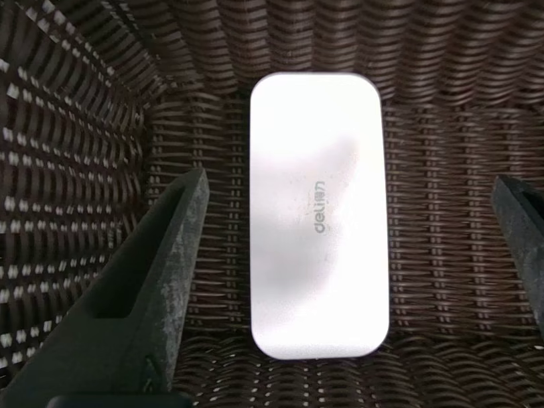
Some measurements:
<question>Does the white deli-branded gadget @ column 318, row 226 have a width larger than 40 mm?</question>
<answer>yes</answer>
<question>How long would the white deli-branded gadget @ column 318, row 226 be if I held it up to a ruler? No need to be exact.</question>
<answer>About 132 mm.</answer>
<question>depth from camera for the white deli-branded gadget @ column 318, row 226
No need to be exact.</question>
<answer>The white deli-branded gadget @ column 318, row 226 sits about 195 mm away.</answer>
